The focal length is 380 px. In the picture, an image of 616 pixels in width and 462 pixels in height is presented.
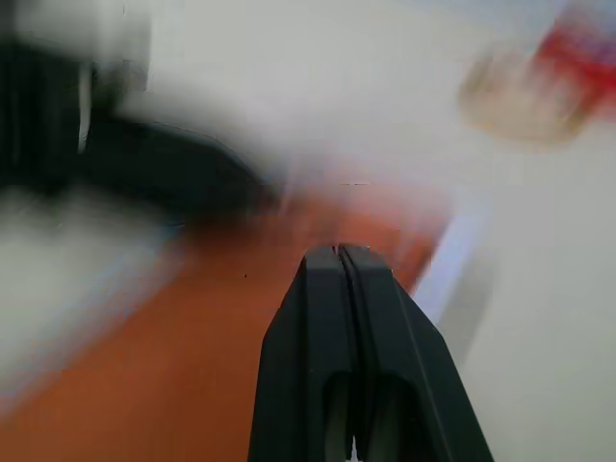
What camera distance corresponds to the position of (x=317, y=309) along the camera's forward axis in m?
0.067

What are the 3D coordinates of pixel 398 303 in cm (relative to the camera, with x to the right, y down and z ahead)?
(1.7, 1.3, 6.8)

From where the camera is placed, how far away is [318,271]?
0.075 meters

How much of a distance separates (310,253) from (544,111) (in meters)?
0.322

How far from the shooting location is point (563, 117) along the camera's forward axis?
1.016 ft

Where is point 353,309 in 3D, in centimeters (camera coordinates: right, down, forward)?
(0.9, 1.4, 6.8)

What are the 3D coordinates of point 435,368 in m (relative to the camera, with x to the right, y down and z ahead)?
(0.021, 0.022, 0.061)

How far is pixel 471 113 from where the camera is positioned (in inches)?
12.01

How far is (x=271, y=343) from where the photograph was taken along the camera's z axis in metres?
0.065

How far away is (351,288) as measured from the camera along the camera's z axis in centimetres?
7.2

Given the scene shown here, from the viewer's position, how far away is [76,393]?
0.426ft

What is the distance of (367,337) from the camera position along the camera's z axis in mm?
62

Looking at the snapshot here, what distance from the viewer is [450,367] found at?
62mm
